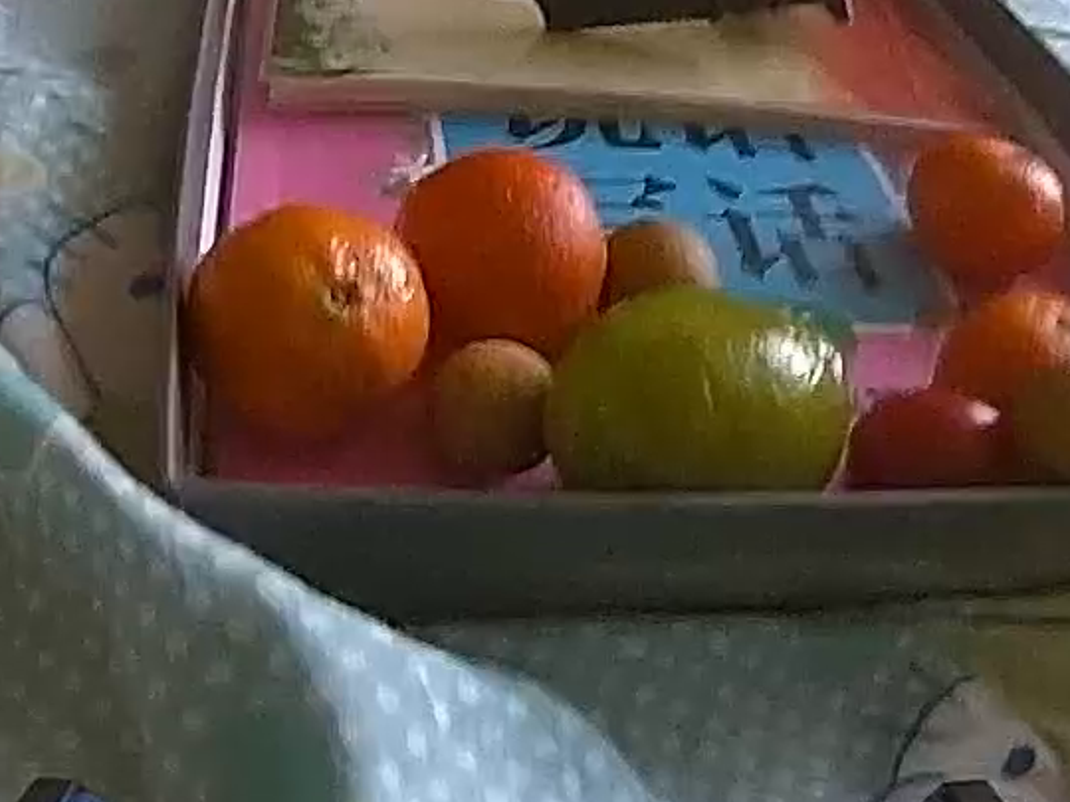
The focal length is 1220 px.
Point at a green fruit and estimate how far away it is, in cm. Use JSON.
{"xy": [682, 385], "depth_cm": 18.0}
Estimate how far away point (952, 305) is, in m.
0.27
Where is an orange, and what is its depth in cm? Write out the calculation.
Position in the image: (308, 313)
Edge pixels: (211, 387), (402, 244)
Size in the image = √((402 − 211)² + (387 − 244)²) = 239 px
True size ≈ 3.9 cm
Depth = focal length × true size ÷ size in the image = 1220 × 3.9 ÷ 239 = 19.9 cm
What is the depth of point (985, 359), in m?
0.21
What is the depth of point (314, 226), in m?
0.19
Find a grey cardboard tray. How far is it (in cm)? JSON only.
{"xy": [417, 555], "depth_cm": 17.4}
